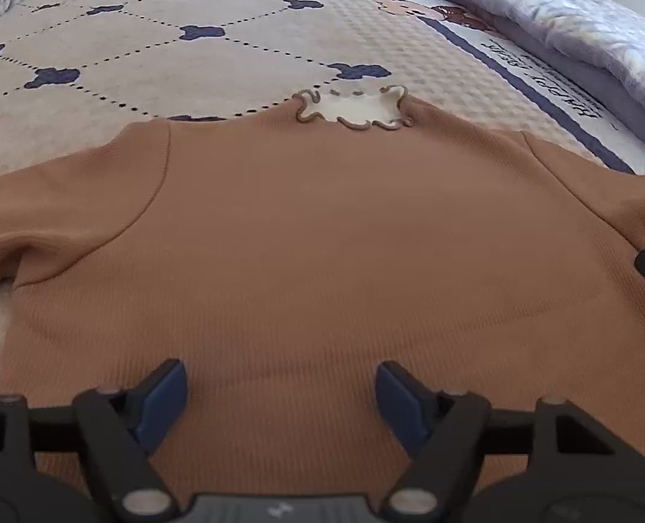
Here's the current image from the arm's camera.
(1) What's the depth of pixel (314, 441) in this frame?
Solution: 13.6 cm
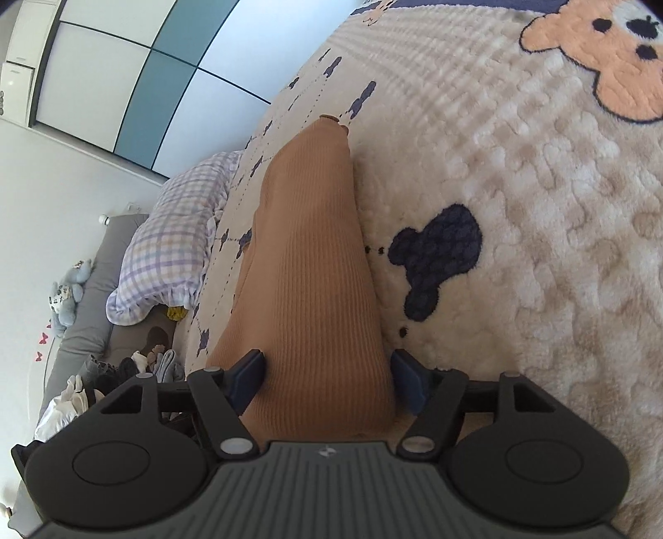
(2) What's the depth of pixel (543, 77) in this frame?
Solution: 11.1 cm
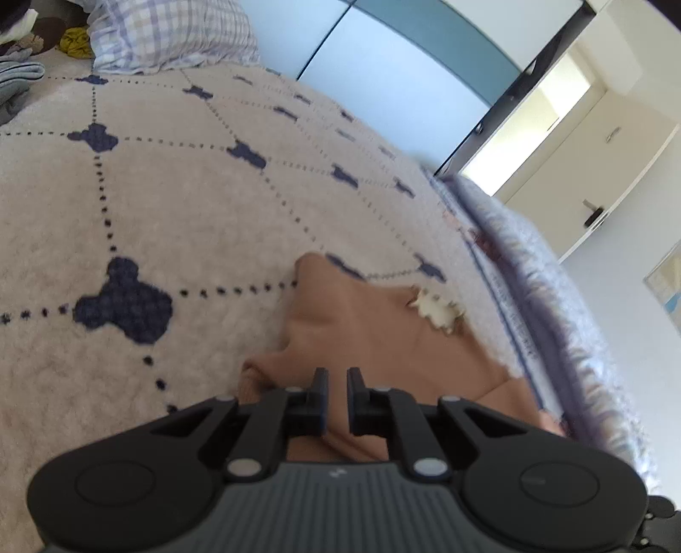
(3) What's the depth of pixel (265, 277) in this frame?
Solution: 24.7 cm
